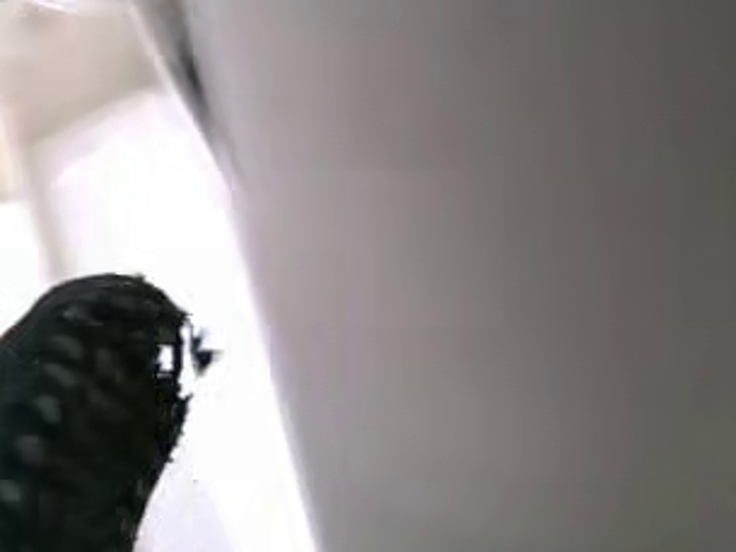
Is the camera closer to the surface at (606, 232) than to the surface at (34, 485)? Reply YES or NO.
YES
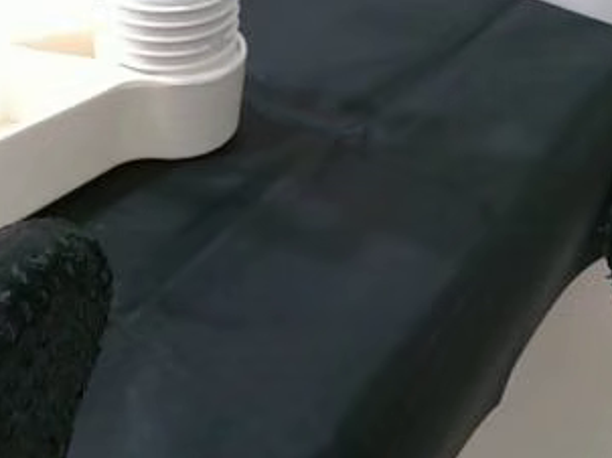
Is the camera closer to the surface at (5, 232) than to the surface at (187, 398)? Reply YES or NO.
YES
